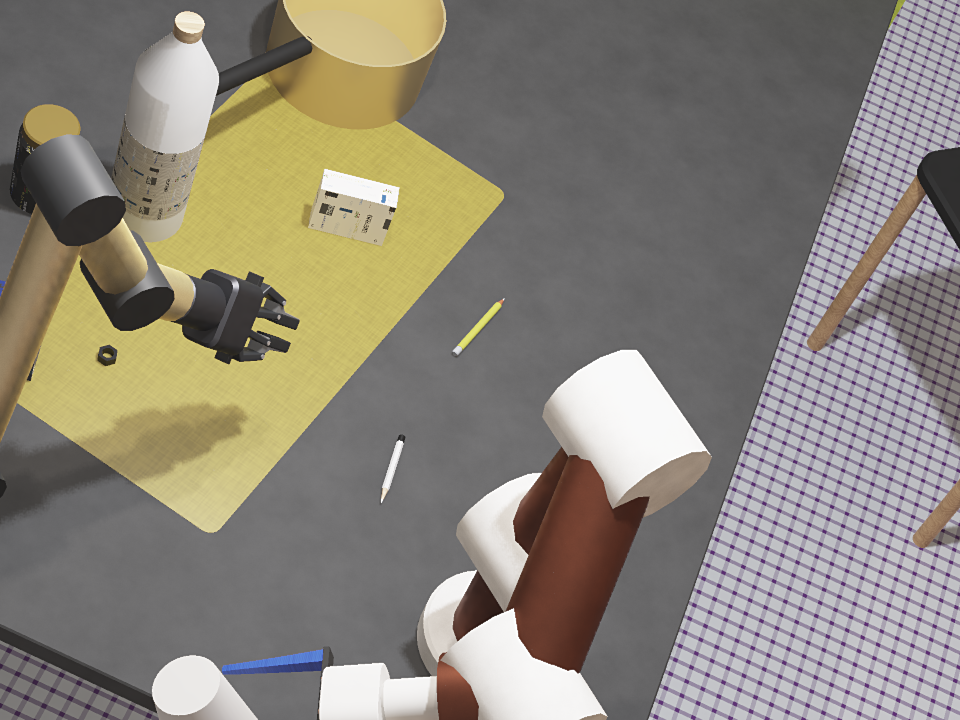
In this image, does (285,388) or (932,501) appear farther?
(932,501)

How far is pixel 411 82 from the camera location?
2639 millimetres

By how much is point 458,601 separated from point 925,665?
49.88 inches

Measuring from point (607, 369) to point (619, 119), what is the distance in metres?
0.863

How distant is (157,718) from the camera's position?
294.0 cm

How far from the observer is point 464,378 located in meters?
2.497

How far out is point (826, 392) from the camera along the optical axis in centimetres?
358.5

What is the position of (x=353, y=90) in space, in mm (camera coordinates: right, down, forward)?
(-148, -316, 2608)

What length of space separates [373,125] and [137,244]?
26.43 inches

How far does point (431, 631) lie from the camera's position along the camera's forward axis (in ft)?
7.399

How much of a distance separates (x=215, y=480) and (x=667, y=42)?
0.946 meters

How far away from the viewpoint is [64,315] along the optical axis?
7.871 ft

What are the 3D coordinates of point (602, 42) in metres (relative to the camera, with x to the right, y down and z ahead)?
(0.158, -0.410, 2.872)

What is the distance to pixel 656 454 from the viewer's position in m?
1.960

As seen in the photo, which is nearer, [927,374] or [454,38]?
[454,38]

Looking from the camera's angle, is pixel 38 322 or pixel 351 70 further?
pixel 351 70

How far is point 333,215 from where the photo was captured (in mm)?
2539
